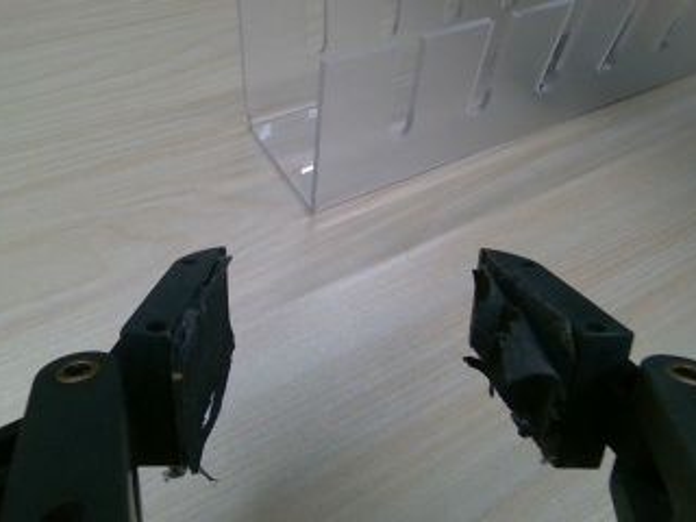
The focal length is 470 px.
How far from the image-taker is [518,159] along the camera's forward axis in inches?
9.34

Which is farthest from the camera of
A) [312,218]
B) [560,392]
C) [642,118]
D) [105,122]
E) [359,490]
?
[642,118]

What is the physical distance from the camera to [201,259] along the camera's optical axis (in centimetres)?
9.2

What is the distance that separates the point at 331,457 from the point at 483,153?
163 millimetres

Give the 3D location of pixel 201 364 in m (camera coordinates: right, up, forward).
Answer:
(-0.025, -0.018, 0.079)

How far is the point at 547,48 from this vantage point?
7.74 inches

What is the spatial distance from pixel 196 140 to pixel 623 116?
0.228 m

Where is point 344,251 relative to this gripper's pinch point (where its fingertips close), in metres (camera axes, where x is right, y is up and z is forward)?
(-0.003, 0.012, 0.080)

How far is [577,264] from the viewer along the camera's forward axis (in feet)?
0.664

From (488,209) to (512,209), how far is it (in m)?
0.011

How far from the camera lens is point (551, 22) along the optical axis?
184 millimetres

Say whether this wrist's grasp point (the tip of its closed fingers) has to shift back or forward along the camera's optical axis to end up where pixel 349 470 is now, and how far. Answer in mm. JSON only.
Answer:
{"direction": "forward", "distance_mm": 30}

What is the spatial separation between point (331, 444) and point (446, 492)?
1.46 inches

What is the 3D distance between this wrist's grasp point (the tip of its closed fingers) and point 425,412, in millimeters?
65

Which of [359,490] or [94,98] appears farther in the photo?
[94,98]

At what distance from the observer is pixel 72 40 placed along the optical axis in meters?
0.265

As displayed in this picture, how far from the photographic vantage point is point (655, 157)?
0.249 metres

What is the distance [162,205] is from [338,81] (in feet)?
0.318

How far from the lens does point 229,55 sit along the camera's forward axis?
0.269 m

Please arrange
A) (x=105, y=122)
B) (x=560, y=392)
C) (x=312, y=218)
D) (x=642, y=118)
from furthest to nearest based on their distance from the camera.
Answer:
1. (x=642, y=118)
2. (x=105, y=122)
3. (x=312, y=218)
4. (x=560, y=392)

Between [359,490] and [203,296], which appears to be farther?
[359,490]

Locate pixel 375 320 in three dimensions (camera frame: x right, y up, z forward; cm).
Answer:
(1.0, -2.2, 17.6)

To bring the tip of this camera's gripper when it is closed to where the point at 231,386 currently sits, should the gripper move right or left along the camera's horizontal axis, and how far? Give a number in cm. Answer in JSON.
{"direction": "left", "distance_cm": 4.0}

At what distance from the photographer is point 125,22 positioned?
280 mm

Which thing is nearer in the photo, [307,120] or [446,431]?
[446,431]

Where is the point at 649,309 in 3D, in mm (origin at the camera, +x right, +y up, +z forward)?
(117, -19, 192)

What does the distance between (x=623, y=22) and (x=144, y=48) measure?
244 millimetres
